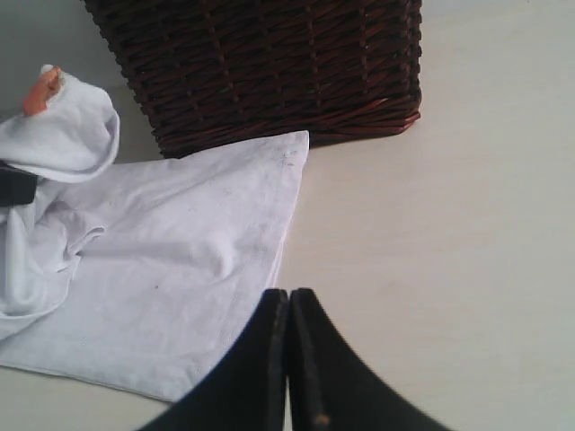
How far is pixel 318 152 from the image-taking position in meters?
0.444

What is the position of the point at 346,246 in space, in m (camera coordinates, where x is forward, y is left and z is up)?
(0.343, -0.047, -0.038)

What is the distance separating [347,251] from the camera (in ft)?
1.109

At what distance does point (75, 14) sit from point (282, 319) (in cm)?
67.2

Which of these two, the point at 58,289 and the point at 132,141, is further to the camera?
the point at 132,141

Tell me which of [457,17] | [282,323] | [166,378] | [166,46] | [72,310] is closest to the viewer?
[282,323]

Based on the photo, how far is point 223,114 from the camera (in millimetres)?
443

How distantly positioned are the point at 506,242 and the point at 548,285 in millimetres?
41

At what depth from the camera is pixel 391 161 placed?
409 mm

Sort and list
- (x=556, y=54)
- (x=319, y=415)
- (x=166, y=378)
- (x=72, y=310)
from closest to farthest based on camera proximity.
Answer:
(x=319, y=415)
(x=166, y=378)
(x=72, y=310)
(x=556, y=54)

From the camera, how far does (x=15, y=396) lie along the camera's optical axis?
306mm

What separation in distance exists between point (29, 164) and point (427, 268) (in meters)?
0.299

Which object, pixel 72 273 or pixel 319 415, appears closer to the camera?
pixel 319 415

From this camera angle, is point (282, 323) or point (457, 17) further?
point (457, 17)

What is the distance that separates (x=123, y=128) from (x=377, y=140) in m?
0.339

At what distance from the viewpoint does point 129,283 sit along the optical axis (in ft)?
1.139

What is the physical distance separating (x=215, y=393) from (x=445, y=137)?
395mm

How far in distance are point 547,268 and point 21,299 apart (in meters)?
0.377

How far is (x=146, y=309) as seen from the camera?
0.330 meters

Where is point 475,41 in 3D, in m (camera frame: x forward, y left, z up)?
(0.549, -0.233, 0.192)

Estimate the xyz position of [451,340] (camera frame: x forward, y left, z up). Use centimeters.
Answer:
(27.0, -10.0, -8.7)

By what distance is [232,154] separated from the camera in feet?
1.527

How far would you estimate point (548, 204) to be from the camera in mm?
334
